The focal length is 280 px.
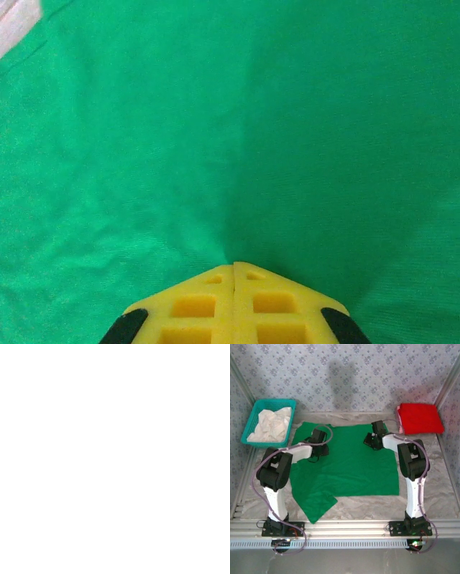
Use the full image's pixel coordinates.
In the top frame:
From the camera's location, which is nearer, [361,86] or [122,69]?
[361,86]

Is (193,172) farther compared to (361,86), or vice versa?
(193,172)

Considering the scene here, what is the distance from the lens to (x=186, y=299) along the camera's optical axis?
0.234ft

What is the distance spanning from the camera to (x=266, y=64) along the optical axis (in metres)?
0.088

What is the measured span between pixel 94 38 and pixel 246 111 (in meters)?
0.085

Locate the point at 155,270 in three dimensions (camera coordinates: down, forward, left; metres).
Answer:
(0.038, 0.108, 0.029)

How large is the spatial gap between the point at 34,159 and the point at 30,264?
0.055m

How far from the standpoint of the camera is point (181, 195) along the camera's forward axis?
103mm

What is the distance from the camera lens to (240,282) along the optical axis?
76 millimetres

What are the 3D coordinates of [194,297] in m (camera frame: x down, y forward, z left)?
(0.032, 0.071, 0.009)

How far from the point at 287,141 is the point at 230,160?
20mm

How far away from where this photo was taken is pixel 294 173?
8.4 cm

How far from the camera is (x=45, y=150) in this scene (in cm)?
14.1

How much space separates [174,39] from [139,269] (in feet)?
0.297

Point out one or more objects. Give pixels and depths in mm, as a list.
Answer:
- green cloth (144, 143): 111 mm

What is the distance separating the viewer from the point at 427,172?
0.069 meters

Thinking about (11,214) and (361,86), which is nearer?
(361,86)

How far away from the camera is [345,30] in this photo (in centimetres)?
7.7
